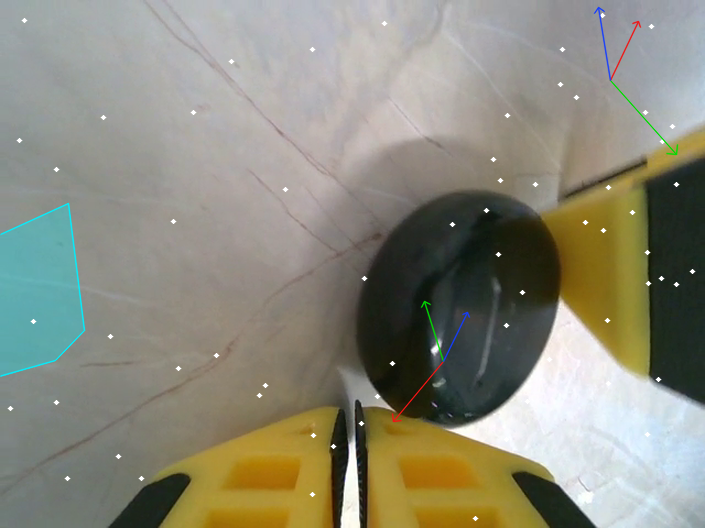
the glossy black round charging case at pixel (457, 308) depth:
2.9 inches
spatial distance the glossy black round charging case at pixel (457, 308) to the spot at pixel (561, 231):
1.4 inches
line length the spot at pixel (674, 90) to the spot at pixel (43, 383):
7.3 inches
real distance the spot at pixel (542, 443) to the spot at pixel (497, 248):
3.9 inches
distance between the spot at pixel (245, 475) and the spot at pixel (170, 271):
1.3 inches
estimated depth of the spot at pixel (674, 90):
5.5 inches
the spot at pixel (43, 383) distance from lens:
2.4 inches
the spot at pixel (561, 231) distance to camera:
3.6 inches
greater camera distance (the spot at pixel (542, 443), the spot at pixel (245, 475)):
the spot at pixel (542, 443)
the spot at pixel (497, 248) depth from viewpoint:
3.0 inches
